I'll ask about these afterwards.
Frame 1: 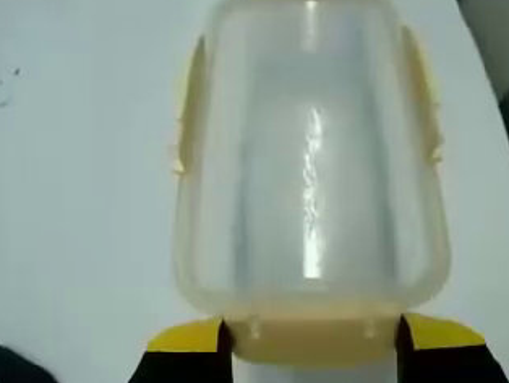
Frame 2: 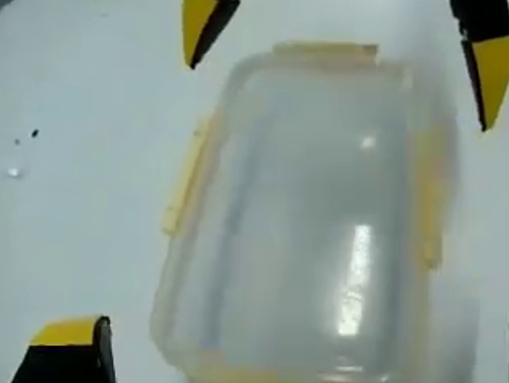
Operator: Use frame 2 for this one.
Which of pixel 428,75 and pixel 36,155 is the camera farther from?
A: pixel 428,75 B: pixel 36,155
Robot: B: pixel 36,155
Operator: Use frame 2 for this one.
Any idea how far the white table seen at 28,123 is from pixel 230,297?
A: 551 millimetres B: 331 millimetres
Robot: B: 331 millimetres
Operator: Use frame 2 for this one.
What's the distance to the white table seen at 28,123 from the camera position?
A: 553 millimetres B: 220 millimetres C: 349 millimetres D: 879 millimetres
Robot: C: 349 millimetres
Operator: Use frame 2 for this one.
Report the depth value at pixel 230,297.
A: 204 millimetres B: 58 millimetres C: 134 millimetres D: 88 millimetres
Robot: A: 204 millimetres
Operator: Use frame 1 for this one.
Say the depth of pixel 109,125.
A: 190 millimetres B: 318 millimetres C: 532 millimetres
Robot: B: 318 millimetres
